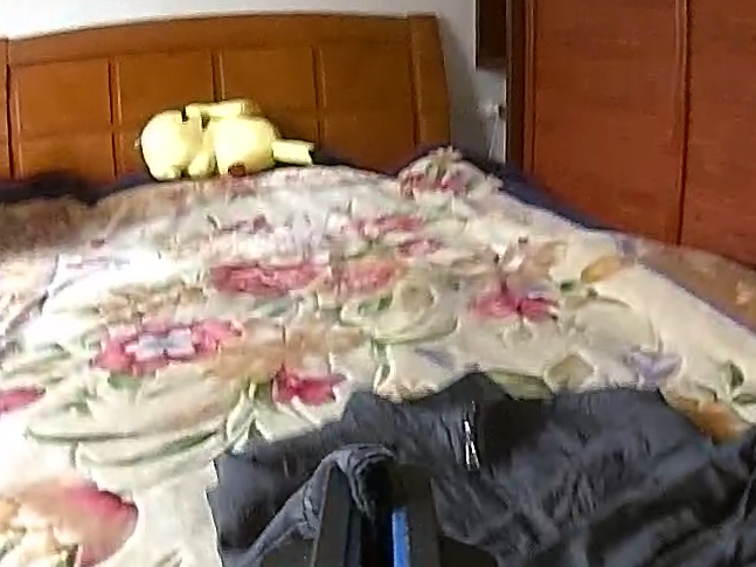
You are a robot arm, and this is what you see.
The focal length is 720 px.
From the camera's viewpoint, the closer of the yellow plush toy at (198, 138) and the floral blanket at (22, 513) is the floral blanket.
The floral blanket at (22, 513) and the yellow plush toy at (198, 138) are 135.4 centimeters apart.
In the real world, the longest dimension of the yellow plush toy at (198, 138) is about 35.7 centimeters.
